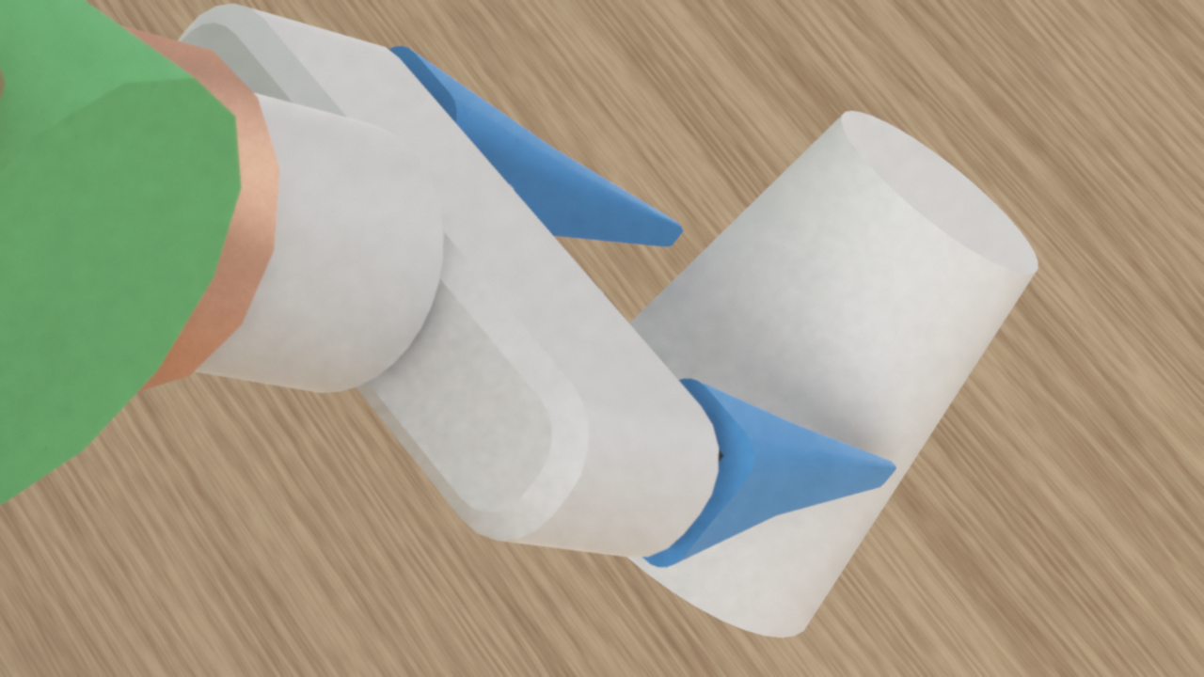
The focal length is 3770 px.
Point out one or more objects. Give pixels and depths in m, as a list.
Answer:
- cup [835,340]: 0.854 m

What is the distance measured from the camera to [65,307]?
632 mm

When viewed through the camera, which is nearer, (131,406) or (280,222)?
(280,222)

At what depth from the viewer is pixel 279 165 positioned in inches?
27.43

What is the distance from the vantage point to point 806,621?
2.941 ft

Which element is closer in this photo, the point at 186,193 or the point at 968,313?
the point at 186,193

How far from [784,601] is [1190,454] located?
1563mm

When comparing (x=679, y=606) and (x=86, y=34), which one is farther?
(x=679, y=606)

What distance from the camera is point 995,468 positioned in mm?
2365

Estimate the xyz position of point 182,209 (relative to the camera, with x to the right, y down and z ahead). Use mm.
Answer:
(-72, -22, 645)

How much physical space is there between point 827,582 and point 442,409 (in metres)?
0.183

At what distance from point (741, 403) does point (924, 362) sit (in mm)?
86

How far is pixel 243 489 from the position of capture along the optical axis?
7.339 feet

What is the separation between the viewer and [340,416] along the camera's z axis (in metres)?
2.296

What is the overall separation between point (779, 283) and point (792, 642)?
1.384m

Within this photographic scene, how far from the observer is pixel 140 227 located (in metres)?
0.637

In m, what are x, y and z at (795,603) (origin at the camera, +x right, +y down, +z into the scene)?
(0.045, 0.062, 0.883)

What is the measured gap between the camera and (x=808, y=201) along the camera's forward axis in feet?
2.820
